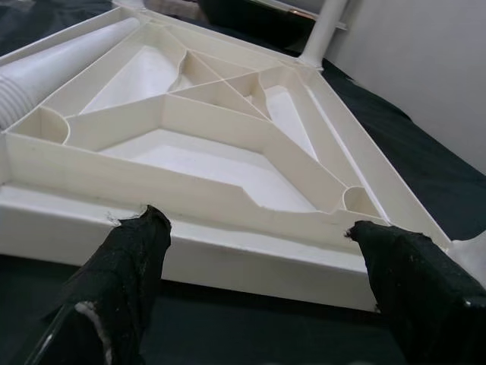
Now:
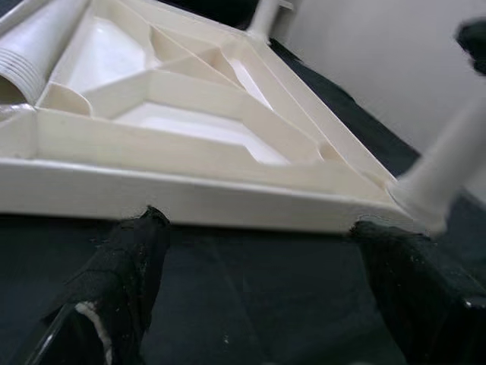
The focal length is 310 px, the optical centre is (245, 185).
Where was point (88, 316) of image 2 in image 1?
on the gripper
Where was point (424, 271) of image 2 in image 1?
on the gripper
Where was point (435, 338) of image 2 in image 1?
on the gripper
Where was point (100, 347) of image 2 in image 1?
on the gripper
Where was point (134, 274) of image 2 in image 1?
on the gripper
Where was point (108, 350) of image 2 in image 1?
on the gripper
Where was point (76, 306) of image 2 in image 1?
on the gripper
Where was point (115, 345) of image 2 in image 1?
on the gripper
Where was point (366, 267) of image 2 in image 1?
on the gripper
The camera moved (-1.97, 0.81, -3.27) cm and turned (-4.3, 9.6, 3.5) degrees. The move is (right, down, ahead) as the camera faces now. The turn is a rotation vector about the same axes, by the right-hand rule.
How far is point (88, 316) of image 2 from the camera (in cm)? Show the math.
Same point in image 1: it moves with the camera, so can't triangulate
Depth by eye: about 5.6 cm
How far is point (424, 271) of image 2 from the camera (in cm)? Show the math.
Same point in image 1: it moves with the camera, so can't triangulate
Depth by eye: about 6.9 cm
